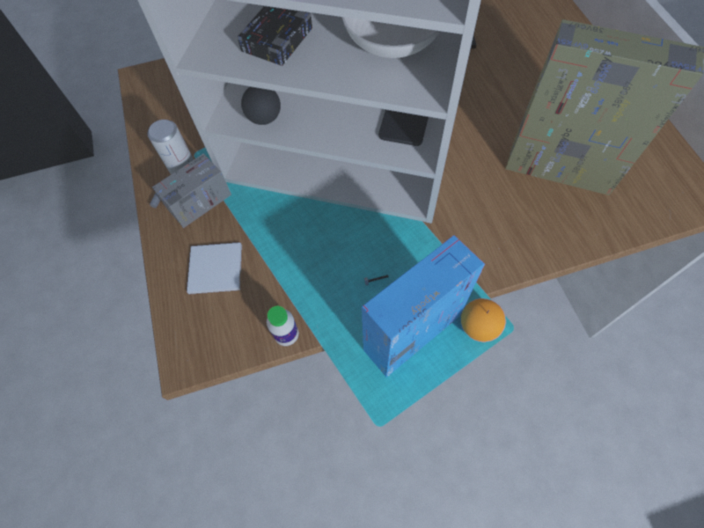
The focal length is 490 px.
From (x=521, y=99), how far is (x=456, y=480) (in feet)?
3.39

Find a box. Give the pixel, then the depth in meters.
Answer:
(275,33), 0.711 meters

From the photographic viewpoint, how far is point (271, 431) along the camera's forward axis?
146.6 cm

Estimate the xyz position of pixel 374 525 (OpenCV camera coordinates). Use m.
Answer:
(0.062, 0.726, 1.346)

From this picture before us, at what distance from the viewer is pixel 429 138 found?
2.705 ft

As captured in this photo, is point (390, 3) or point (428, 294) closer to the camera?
point (390, 3)

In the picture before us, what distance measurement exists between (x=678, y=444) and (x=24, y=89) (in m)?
2.34

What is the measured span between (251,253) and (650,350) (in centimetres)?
133.0

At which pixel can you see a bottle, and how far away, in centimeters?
(282, 326), 75.8 centimeters

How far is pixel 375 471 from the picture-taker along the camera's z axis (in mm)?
1407

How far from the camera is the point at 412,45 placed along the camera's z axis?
2.171 ft

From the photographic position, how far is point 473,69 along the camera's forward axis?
43.20 inches

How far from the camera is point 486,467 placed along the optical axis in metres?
1.40

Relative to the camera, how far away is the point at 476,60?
1.11 meters

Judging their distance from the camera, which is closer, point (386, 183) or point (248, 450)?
point (386, 183)

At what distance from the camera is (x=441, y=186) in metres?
0.96

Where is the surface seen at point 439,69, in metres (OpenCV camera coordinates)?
(0.127, -0.282, 0.705)

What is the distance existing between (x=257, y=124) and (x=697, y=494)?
1.52 metres

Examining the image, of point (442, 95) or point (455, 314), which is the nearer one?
point (442, 95)
